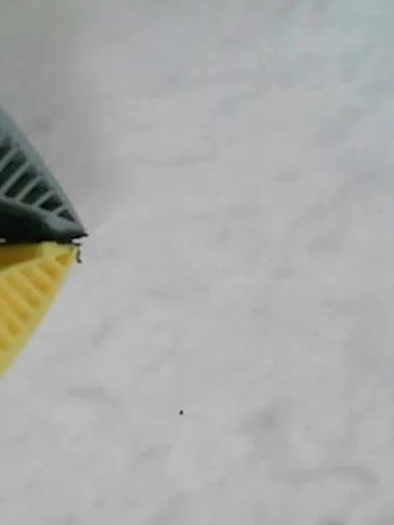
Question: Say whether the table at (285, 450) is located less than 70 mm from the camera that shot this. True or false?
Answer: False.

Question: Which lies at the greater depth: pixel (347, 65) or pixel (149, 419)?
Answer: Pixel (347, 65).

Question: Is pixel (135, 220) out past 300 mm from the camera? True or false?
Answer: False.

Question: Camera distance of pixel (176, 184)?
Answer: 152 mm.

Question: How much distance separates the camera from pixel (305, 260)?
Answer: 158 mm.

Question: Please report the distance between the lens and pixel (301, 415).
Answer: 152 mm.

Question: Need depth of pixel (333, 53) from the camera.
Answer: 168 mm.

